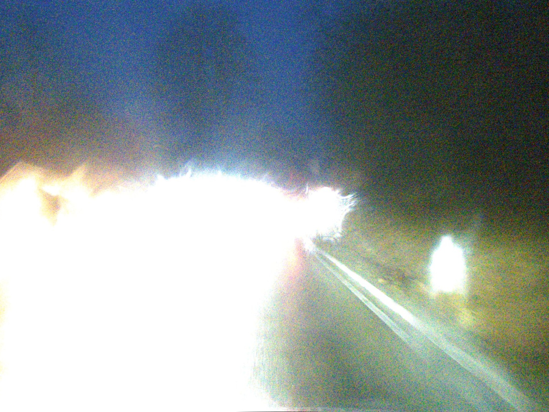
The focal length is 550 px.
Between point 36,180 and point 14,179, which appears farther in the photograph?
point 36,180

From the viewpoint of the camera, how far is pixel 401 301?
28.2 feet

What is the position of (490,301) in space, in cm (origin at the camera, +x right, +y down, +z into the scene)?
(330, 139, 841)

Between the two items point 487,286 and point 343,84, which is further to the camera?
point 343,84

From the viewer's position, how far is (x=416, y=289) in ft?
28.6

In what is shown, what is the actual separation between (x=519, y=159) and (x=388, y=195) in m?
15.7

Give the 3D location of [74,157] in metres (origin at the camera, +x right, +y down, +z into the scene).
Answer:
(-13.90, -3.19, 38.62)

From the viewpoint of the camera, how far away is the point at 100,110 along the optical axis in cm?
3650

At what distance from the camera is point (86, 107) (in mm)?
35983

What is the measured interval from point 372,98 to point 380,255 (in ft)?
38.8

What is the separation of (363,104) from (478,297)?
68.9 ft

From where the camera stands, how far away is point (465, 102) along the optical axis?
18.1 metres

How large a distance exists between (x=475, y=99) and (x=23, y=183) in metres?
28.1

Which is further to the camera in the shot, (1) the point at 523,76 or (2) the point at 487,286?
(1) the point at 523,76

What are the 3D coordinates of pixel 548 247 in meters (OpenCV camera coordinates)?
(4.68, 0.67, 9.42)

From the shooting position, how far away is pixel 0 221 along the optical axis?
3295 centimetres

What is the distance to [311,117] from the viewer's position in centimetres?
3289

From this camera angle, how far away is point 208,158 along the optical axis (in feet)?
229

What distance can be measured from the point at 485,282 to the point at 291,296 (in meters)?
3.24

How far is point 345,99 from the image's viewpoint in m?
27.4

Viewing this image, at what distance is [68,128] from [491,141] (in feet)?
94.9

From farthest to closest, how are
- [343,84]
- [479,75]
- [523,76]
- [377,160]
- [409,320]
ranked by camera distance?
[377,160], [343,84], [479,75], [523,76], [409,320]

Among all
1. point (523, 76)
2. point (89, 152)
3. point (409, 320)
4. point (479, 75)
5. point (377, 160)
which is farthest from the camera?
point (89, 152)
